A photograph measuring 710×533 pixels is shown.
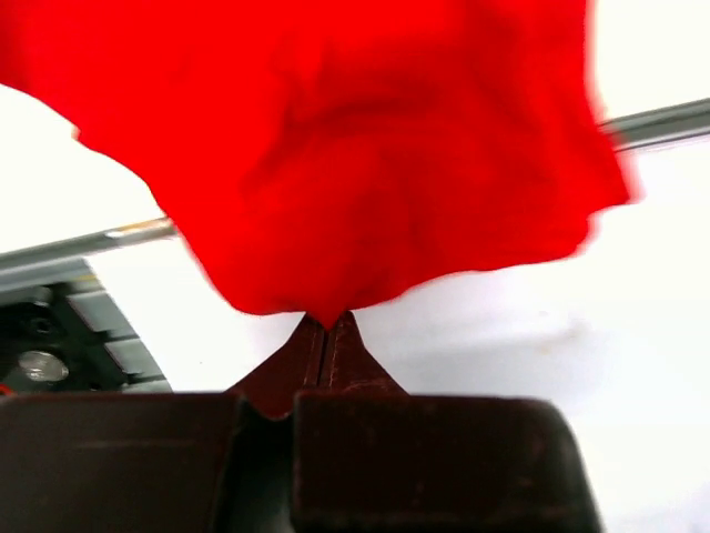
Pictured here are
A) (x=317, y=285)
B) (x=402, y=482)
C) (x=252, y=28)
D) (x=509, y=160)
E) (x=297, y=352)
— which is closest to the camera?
(x=402, y=482)

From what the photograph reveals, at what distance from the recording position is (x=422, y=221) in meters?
0.16

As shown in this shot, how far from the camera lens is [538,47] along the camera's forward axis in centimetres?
12.5

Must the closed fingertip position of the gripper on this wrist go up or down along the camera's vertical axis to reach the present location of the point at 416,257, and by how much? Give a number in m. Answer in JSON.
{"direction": "up", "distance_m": 0.022}

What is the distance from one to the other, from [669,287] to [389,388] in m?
0.16

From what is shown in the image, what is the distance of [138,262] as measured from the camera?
17.2cm

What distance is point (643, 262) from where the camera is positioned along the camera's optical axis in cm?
17.3

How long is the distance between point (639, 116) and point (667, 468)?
0.764 feet

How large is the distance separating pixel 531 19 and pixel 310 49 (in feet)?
0.21

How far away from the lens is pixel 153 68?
0.13 meters

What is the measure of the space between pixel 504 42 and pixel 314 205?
0.251 feet

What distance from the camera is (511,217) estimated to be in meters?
0.15

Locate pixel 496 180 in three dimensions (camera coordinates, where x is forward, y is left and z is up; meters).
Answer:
(0.146, -0.050, 0.030)

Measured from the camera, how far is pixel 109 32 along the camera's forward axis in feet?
0.41

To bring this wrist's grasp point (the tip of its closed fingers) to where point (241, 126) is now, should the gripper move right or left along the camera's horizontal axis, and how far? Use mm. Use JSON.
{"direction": "left", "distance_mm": 28}

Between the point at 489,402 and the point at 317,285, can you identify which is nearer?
the point at 489,402

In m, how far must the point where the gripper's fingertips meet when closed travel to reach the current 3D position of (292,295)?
0.03

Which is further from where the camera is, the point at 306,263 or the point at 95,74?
the point at 306,263

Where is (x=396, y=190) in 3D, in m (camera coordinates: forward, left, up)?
(0.151, -0.017, 0.028)

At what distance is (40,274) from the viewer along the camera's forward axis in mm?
178

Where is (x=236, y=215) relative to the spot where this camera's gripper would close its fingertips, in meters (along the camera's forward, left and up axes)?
(0.002, 0.033, 0.036)

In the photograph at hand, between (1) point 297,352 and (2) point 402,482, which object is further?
(1) point 297,352

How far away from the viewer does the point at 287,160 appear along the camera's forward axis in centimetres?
14.4

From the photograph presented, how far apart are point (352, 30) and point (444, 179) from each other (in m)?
0.06

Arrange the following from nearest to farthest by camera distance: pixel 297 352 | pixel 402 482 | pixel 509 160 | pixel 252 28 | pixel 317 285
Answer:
1. pixel 402 482
2. pixel 297 352
3. pixel 252 28
4. pixel 509 160
5. pixel 317 285

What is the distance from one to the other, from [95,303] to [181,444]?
0.18 meters

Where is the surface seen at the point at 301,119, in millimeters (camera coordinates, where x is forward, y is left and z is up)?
(137, 14, 48)
